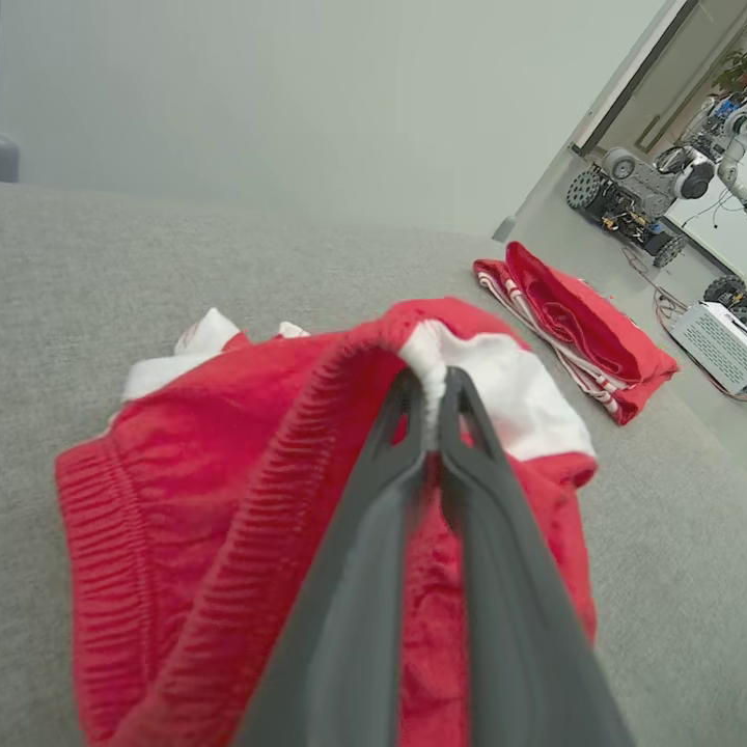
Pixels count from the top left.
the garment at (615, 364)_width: 6 cm
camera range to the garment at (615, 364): 40 cm
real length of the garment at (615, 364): 18 cm
